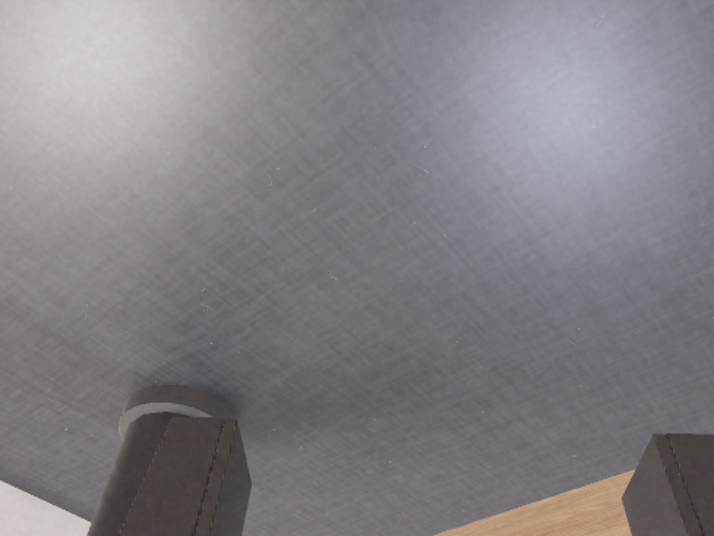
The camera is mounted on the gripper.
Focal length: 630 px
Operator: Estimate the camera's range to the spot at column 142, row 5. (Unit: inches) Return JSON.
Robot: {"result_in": 11.9}
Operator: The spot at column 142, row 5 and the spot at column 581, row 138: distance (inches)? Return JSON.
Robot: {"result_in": 9.2}
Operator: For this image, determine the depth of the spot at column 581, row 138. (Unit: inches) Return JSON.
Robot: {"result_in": 13.1}
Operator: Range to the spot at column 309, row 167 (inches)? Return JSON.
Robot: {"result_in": 14.0}
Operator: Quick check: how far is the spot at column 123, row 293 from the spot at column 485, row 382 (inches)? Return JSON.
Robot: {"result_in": 10.6}
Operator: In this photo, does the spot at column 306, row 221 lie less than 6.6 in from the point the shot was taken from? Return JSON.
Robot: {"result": false}
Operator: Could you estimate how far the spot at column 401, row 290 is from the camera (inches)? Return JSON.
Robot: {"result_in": 16.4}
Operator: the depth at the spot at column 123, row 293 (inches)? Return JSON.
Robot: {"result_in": 17.0}
